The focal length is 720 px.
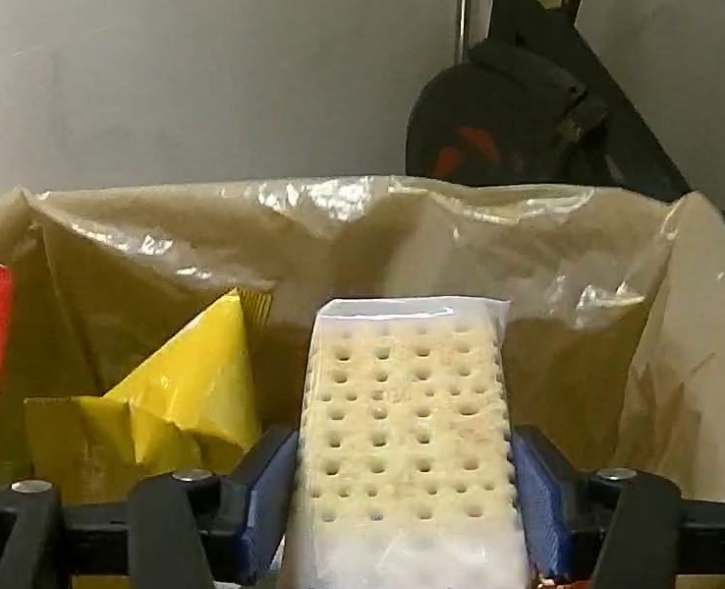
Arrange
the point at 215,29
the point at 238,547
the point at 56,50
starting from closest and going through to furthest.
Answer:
1. the point at 238,547
2. the point at 56,50
3. the point at 215,29

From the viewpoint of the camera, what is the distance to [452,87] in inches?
47.59

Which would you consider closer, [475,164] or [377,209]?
[377,209]

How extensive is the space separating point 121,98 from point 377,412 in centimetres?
109.2

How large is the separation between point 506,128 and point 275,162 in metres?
0.43

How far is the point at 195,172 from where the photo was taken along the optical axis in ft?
4.02

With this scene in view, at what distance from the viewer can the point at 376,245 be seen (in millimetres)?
267

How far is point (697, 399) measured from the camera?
167mm

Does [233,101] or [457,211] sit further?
[233,101]

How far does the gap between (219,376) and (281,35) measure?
1.09 metres

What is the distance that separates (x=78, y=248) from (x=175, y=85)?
0.92 metres

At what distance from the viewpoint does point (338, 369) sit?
0.14 meters

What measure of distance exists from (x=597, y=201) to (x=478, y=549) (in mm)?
156

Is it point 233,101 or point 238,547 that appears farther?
point 233,101

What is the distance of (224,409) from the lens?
0.24 m

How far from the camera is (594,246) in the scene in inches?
9.31

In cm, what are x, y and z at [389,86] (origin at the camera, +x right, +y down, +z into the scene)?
(5.1, -40.4, 139.0)

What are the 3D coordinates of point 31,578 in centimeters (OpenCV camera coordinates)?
(-3.5, 3.0, 6.8)

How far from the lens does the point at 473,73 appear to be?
1150 millimetres

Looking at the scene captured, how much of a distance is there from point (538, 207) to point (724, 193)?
1.09 metres

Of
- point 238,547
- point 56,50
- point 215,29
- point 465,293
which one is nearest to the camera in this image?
point 238,547

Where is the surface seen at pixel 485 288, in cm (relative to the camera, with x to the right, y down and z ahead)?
(4.2, -0.2, 24.8)

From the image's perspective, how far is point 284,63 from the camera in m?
1.25
